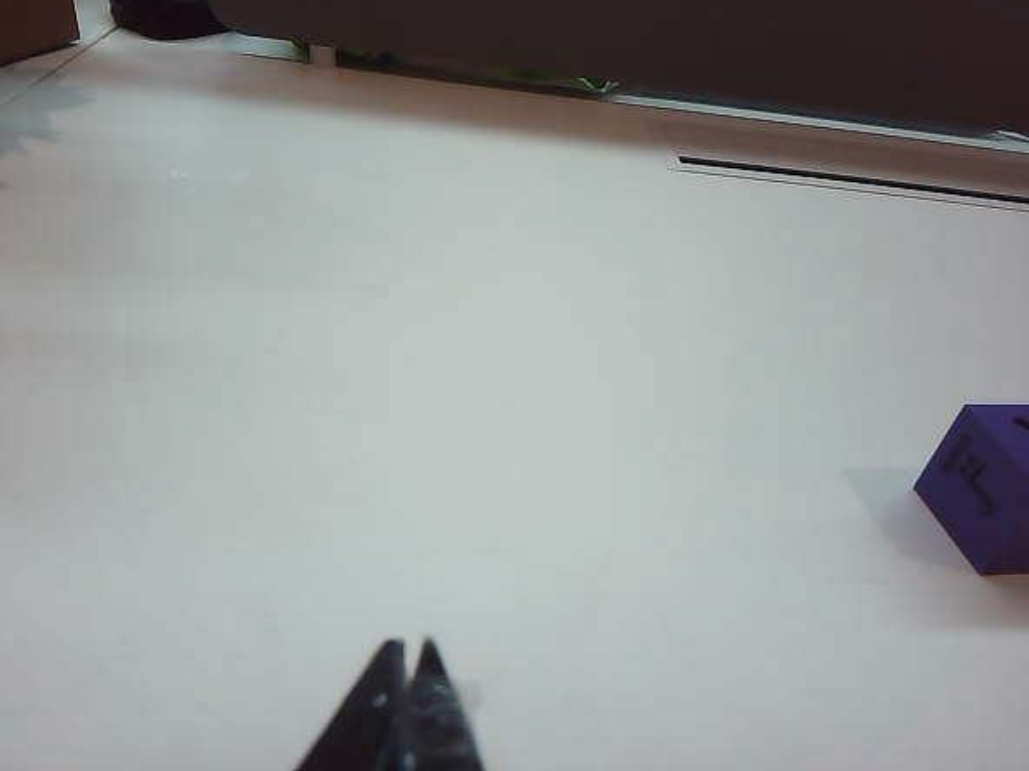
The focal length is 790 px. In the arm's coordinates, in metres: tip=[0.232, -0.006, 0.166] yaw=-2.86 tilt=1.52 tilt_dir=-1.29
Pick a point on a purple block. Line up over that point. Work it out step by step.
Purple block: pixel (982, 488)
Spot straight below the gripper: below the picture
Offset right in the picture ≈ 0.223 m
Offset up in the picture ≈ 0.191 m
Picture right, in the arm's axes = (cos(yaw), sin(yaw)) = (cos(-2.86), sin(-2.86)) = (-0.961, -0.278)
Picture up, in the arm's axes = (-sin(yaw), cos(yaw)) = (0.278, -0.961)
Move = offset right * picture right + offset up * picture up = 0.223 * (-0.961, -0.278) + 0.191 * (0.278, -0.961) = (-0.161, -0.246) m
Target = tip + move = (0.232, -0.006) + (-0.161, -0.246) = (0.071, -0.252) m
Distance to move = sqrt((-0.161)^2 + (-0.246)^2) = 0.294 m
Lined up already (within 0.02 m)? 0.294 >= 0.02, so no
